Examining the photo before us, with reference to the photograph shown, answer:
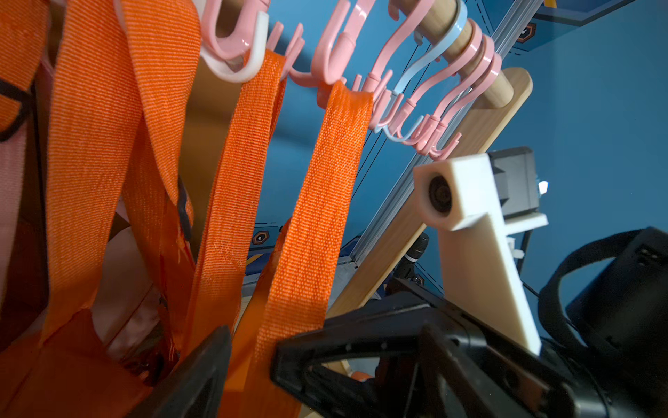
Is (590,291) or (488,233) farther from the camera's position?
(590,291)

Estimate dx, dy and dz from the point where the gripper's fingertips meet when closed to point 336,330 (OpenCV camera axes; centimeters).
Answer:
(0.4, 0.3, 1.2)

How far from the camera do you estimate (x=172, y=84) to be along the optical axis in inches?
4.40

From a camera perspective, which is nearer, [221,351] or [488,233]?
[221,351]

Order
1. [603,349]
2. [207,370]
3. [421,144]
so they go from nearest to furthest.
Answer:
[207,370], [603,349], [421,144]

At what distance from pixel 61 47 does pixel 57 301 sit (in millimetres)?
116

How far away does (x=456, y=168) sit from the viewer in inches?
4.27

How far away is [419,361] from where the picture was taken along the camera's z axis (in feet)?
0.329

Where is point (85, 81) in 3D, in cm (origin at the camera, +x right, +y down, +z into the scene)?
(-10.3, -5.0, 10.0)

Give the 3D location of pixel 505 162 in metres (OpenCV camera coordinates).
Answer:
(0.080, -0.018, 0.104)

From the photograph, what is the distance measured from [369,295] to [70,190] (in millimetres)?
405

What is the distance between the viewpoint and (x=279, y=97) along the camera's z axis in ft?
0.547

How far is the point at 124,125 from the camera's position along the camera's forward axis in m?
0.117

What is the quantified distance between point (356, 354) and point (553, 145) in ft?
2.347

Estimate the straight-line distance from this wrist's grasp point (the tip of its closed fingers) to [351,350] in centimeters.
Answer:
1.5

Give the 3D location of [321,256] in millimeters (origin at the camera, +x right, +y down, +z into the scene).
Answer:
(-2, 23, 110)

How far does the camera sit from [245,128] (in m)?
0.136

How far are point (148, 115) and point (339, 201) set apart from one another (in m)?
0.096

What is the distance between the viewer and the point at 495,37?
608 millimetres

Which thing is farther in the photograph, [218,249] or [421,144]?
[421,144]

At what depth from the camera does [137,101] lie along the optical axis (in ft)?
0.378

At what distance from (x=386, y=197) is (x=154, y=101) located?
762 millimetres

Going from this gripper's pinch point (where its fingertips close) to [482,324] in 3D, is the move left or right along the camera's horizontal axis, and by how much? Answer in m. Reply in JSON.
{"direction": "right", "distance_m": 0.075}

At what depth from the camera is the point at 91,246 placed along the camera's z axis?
12.8 cm

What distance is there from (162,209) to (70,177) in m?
0.056

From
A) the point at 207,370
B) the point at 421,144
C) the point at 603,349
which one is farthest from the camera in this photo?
the point at 421,144

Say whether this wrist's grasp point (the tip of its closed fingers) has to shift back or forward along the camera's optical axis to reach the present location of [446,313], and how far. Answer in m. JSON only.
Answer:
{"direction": "forward", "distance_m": 0.024}
